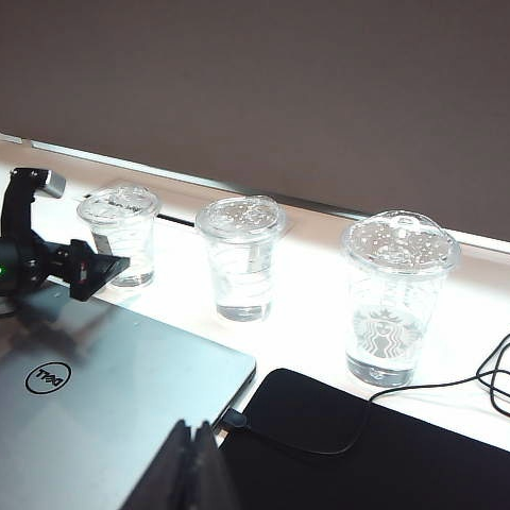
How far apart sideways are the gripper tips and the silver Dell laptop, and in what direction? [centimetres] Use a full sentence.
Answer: Taken left-right from the claw, the silver Dell laptop is located 14.0cm to the left.
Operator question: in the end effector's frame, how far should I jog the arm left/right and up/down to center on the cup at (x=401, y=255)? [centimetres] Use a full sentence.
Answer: It's 13.3cm to the right and 12.5cm down in the gripper's frame.
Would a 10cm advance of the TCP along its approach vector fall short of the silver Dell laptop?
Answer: yes
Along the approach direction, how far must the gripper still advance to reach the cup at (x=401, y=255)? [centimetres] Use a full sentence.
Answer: The approach depth from the fingertips to the cup at (x=401, y=255) is about 27.4cm.
